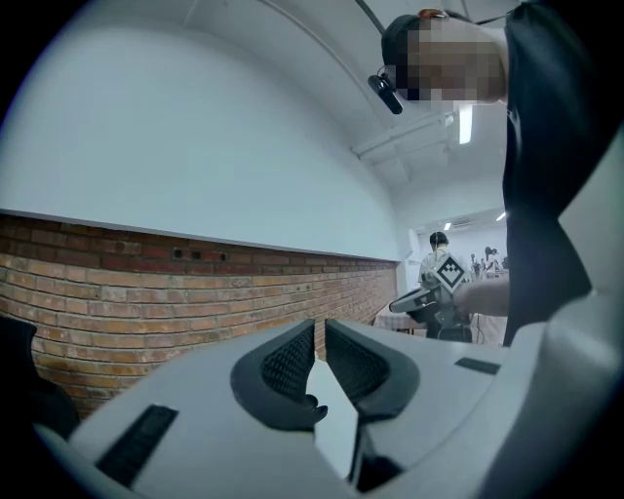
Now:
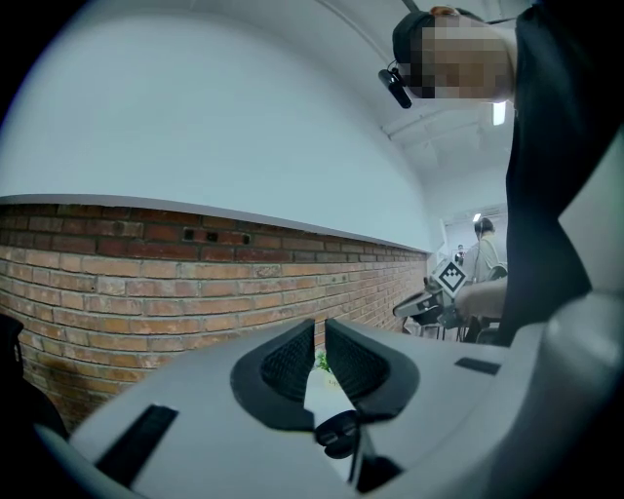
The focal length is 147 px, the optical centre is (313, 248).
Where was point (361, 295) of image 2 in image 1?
[324, 302]
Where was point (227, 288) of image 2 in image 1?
[208, 296]
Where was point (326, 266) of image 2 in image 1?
[291, 277]
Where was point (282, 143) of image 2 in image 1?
[252, 179]
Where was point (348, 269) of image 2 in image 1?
[312, 279]
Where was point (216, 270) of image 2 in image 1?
[200, 282]
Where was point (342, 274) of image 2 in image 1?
[306, 283]
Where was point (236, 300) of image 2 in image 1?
[215, 305]
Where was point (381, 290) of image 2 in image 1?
[346, 297]
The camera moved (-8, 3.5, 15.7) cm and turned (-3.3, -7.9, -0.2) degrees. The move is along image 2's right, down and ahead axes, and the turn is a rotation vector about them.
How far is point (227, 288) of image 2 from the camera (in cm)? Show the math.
Match in image 1: (208, 296)
Lens distortion: too large to triangulate
Depth ≈ 45.6 cm
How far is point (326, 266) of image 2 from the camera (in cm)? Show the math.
Match in image 1: (291, 277)
Lens distortion: small
Without the rotation = (291, 277) rotated by (3.3, 7.9, 0.2) degrees = (311, 268)
Parallax in x = 311 − 326 = -15 px
Pixels from centre = 311 − 313 = -2 px
Depth = (focal length × move right − pixels from centre × move ahead) ÷ parallax = (147 × (-8) − (-2) × 15.7) ÷ (-15) = (-1176 − (-31.4)) ÷ (-15) = -1144.6 ÷ (-15) = 76.3 cm
